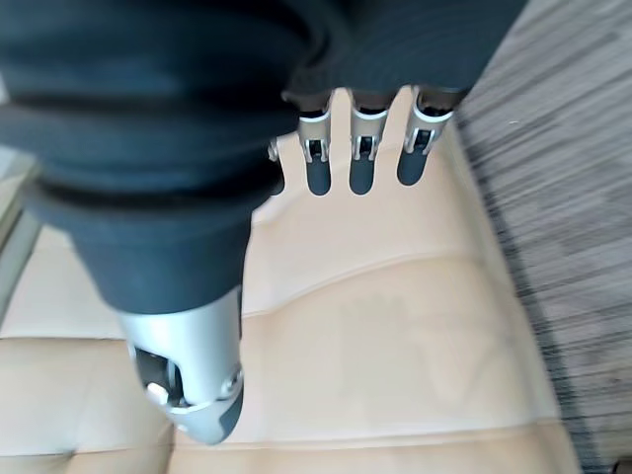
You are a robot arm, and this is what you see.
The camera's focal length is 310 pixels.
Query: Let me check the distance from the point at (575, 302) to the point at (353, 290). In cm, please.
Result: ~44.4 cm
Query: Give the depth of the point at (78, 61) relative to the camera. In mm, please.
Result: ~38 mm
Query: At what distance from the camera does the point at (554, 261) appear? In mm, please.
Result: ~594 mm
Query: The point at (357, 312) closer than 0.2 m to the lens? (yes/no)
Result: no
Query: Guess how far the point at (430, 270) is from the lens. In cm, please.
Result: ~36.6 cm
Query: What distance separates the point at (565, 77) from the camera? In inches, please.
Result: ~26.8 in
